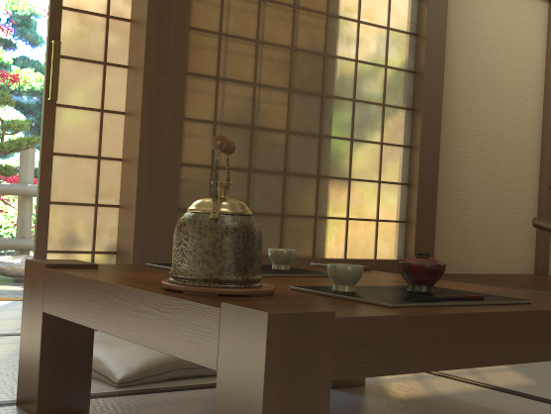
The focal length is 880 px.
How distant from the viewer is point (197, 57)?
15.9 ft

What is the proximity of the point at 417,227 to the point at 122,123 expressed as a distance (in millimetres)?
2133

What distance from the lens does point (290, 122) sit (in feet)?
17.2

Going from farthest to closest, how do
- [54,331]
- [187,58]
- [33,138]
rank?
[33,138], [187,58], [54,331]

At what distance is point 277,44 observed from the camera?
5.16 metres

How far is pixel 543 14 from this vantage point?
6590mm

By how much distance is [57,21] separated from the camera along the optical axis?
448cm

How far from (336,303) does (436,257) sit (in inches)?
178

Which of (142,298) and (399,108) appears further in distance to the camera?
(399,108)

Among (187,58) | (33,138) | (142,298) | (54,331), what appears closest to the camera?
(142,298)

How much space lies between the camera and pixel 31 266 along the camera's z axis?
81.6 inches

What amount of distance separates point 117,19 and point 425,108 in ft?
7.12

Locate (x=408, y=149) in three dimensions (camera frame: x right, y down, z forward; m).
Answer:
(0.88, -0.39, 5.82)

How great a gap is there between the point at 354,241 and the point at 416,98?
3.47 feet

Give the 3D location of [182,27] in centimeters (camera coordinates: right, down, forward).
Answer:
(-50, -96, 469)

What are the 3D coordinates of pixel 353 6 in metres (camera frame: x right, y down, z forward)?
(0.49, -1.26, 5.51)

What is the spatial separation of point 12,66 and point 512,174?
6536 mm

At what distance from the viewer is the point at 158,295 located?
1568 mm

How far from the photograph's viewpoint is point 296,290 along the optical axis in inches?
70.5

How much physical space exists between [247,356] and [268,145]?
3866 mm

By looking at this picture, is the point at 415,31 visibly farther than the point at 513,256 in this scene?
No

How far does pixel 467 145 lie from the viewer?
614cm
